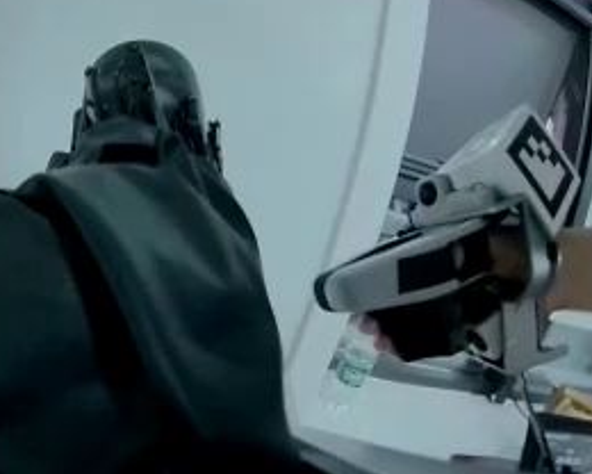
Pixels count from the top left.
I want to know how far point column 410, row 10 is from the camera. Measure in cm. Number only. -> 75.7
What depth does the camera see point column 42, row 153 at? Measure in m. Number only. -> 0.635
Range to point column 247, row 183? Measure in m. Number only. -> 0.766
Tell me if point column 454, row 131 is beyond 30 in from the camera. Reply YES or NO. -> YES
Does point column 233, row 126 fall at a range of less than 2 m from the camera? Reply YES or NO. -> YES
